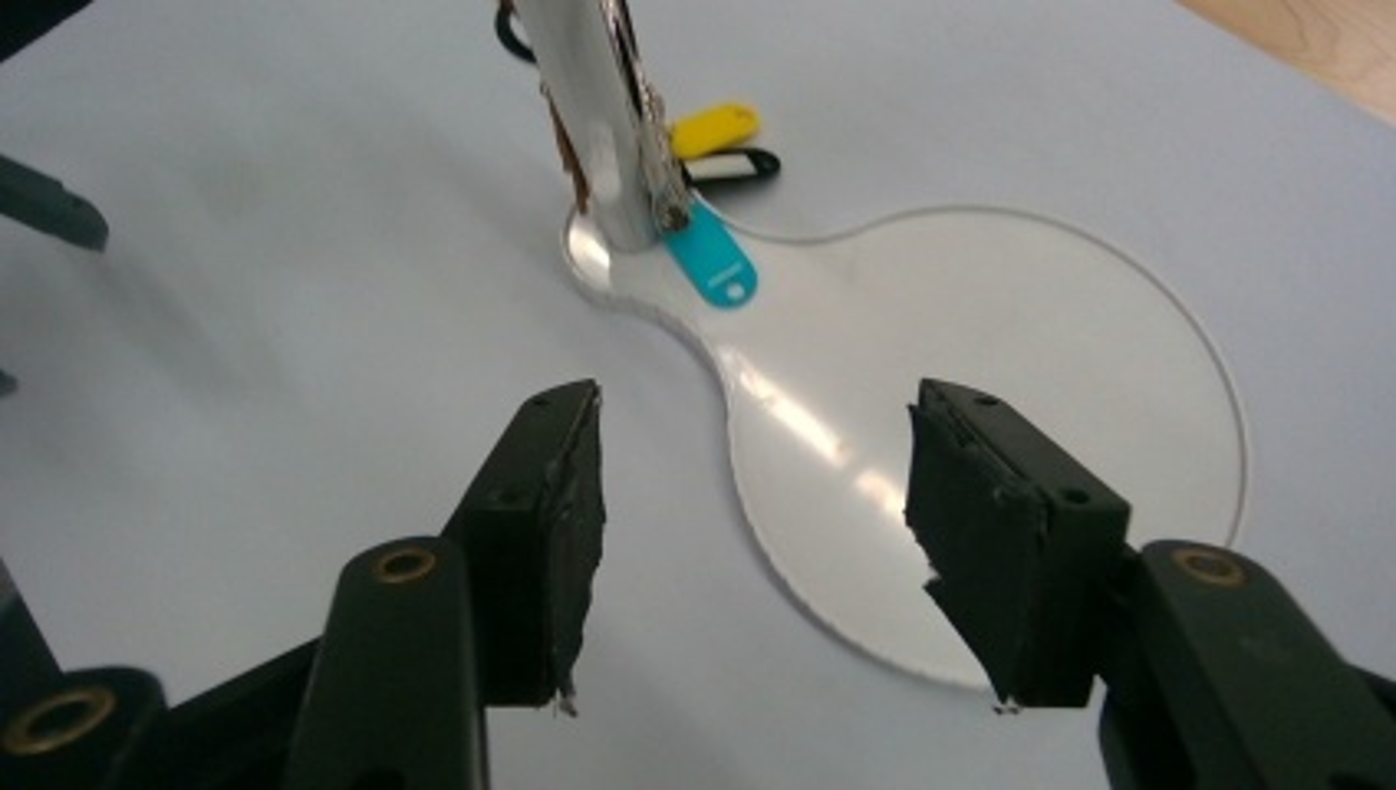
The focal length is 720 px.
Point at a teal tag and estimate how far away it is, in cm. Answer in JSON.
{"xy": [719, 271], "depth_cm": 27.0}
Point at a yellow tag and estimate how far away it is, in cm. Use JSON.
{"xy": [706, 133], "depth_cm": 29.0}
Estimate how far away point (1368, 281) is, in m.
0.25
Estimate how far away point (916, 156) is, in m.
0.29
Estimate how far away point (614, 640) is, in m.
0.24
